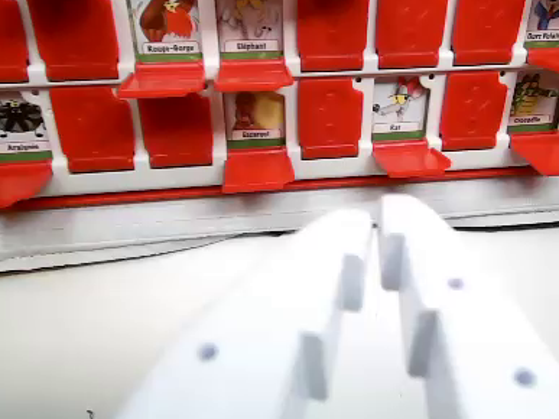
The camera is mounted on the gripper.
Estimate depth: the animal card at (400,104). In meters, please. approx. 0.22m
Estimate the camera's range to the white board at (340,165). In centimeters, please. approx. 22cm
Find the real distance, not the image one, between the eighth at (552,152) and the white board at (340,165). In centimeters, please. approx. 9cm
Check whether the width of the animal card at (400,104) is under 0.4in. no
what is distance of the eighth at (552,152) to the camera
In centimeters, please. approx. 22cm
